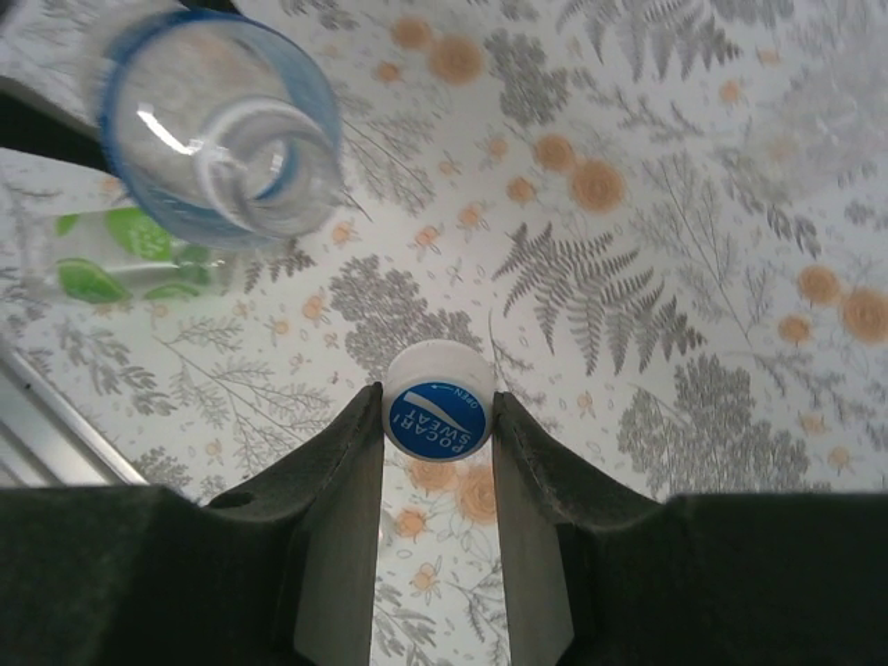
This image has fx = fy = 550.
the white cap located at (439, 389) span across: 1.0 in.
